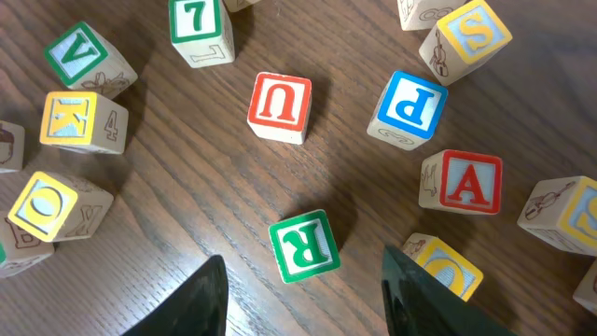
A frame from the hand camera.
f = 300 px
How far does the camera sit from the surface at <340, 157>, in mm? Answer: roughly 185 mm
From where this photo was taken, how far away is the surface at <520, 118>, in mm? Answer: roughly 182 mm
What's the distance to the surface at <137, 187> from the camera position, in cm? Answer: roughly 18.9 cm
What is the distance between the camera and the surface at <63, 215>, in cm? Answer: roughly 15.8 cm
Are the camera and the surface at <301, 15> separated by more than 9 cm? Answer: yep
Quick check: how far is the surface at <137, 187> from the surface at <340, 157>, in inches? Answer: roughly 5.0 in
